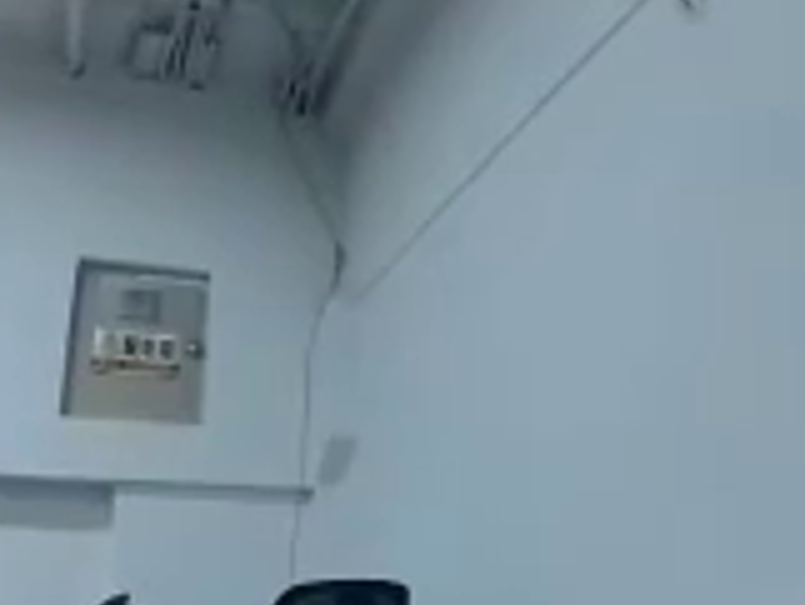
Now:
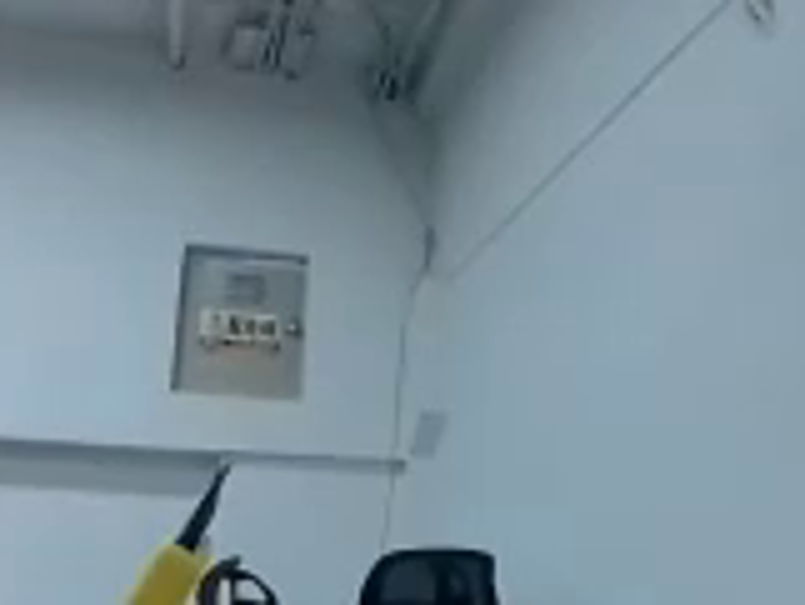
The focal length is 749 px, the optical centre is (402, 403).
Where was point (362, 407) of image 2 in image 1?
[266, 432]
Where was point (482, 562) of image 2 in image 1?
[395, 594]
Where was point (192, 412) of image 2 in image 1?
[84, 438]
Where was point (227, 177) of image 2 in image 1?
[124, 189]
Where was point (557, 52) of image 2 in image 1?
[473, 56]
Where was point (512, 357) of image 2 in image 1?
[425, 375]
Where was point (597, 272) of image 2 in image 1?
[515, 280]
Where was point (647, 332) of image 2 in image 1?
[571, 341]
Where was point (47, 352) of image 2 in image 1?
out of view
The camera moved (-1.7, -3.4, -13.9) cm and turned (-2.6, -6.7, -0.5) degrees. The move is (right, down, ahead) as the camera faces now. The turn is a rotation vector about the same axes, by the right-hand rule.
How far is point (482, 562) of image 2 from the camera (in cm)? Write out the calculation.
In image 1: (395, 594)
Lens distortion: small
Without the rotation = (395, 594) rotated by (2.6, 6.7, 0.5) degrees = (481, 559)
Parallax in y = 559 - 562 = -3 px, too small to triangulate
Depth ≈ 162.4 cm
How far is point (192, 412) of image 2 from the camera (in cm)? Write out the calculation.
In image 1: (84, 438)
Lens distortion: too large to triangulate
Depth ≈ 258.2 cm
